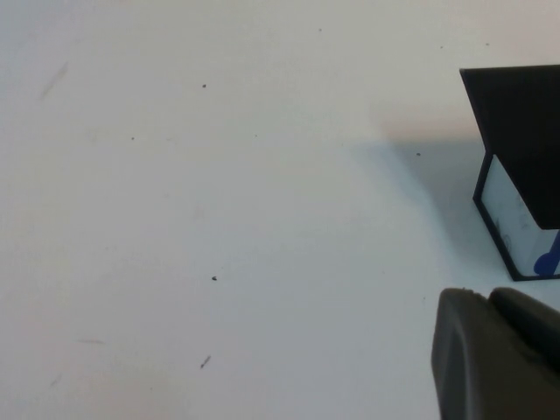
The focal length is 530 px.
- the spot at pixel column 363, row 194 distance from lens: 331 millimetres
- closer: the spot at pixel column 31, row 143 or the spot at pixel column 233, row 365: the spot at pixel column 233, row 365
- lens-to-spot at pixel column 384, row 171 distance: 348 millimetres
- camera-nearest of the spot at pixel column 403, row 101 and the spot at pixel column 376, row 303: the spot at pixel column 376, row 303
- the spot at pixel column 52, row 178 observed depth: 351 millimetres
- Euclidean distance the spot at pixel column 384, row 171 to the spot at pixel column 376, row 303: 111 millimetres
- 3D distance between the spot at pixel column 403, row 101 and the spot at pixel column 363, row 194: 118 millimetres
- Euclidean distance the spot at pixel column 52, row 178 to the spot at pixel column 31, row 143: 48 millimetres
